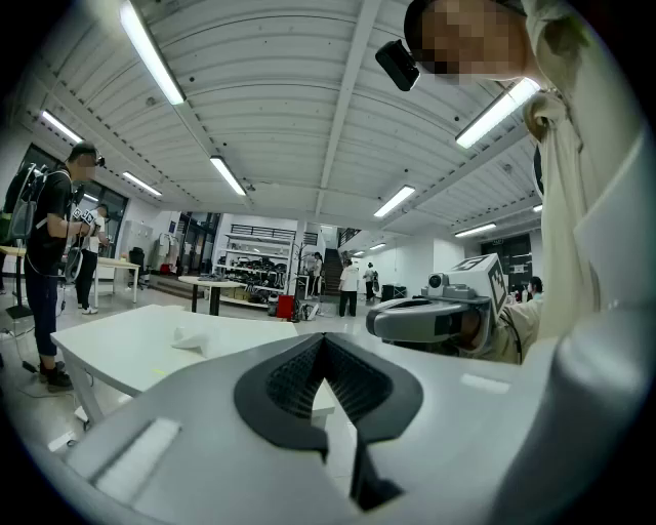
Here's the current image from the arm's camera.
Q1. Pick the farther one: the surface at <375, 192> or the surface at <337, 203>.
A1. surface at <337, 203>

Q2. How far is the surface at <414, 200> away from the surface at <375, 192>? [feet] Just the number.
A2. 3.0

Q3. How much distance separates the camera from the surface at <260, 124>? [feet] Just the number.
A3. 5.1

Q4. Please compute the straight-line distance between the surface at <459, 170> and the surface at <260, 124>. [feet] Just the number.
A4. 10.1

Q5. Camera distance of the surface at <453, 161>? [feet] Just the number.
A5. 5.8

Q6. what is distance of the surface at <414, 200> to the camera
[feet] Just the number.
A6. 9.9

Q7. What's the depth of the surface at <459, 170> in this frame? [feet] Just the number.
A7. 6.1

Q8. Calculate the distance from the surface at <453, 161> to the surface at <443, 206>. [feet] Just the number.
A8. 5.0

